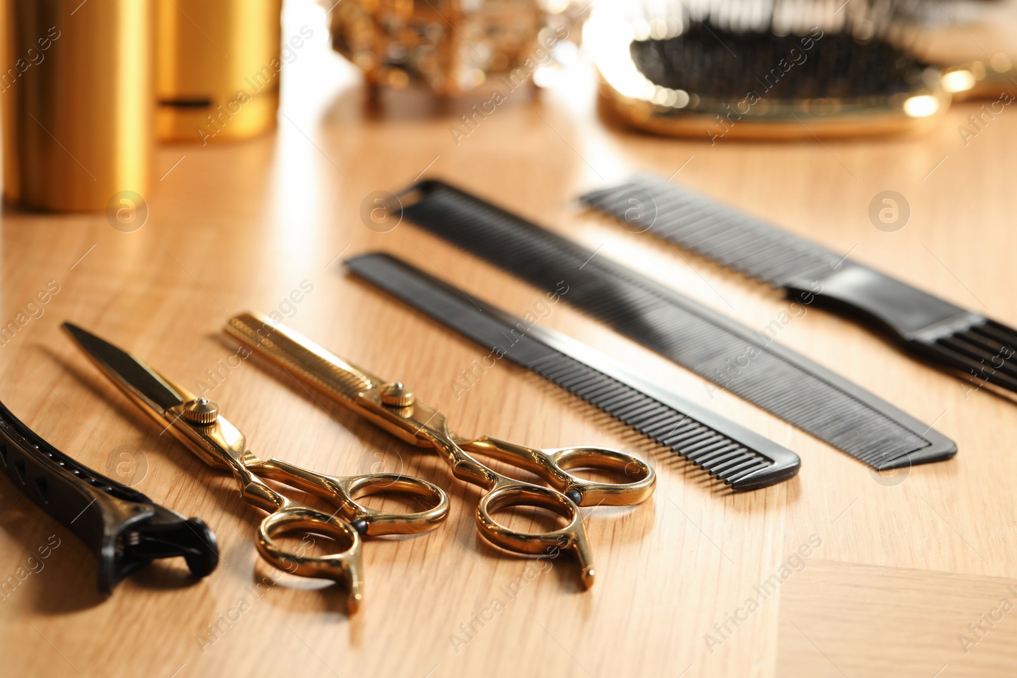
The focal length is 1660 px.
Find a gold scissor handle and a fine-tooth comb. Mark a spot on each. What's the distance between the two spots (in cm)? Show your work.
Gold scissor handle: pixel (269, 500), depth ≈ 36.0 cm
Fine-tooth comb: pixel (681, 330), depth ≈ 45.1 cm
Gap across the image ≈ 10.6 cm
Depth gap = 45.1 − 36.0 = 9.1 cm
Total distance = √(gap across the image² + depth gap²) = √(10.6² + 9.1²) = 14.0 cm
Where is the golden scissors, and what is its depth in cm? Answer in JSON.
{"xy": [457, 450], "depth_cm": 38.1}
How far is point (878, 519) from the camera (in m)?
0.38
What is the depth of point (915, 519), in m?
0.39
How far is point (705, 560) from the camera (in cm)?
36.7
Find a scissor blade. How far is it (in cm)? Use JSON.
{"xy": [126, 370], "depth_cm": 40.3}
